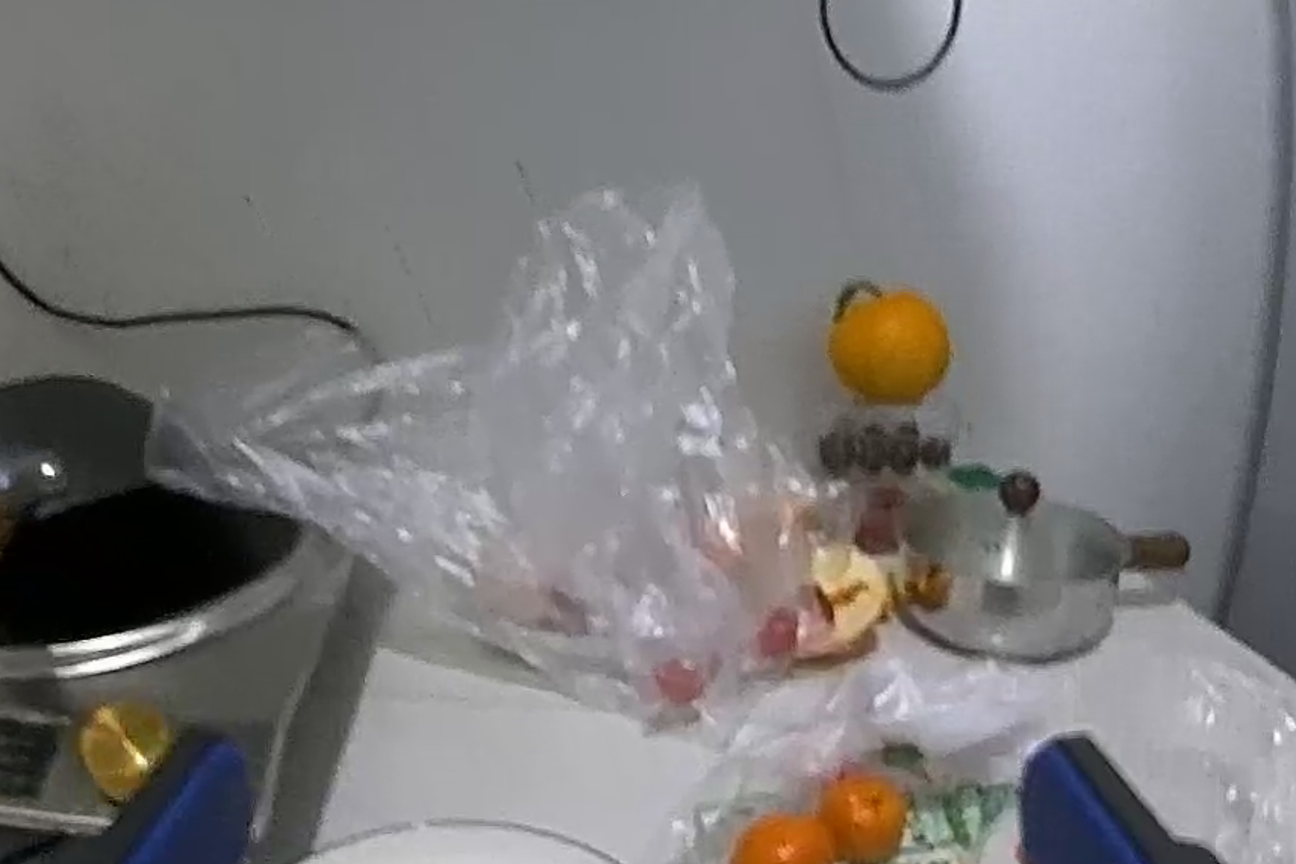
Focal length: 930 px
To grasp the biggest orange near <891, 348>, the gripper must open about 9.8 centimeters.
